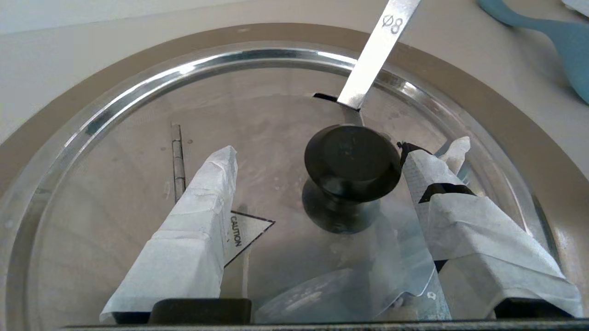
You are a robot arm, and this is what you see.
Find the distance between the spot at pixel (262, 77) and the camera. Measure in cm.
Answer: approximately 19.9 cm
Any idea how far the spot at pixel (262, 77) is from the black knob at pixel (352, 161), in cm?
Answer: approximately 10.3 cm
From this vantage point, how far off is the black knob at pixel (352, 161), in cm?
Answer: approximately 12.8 cm
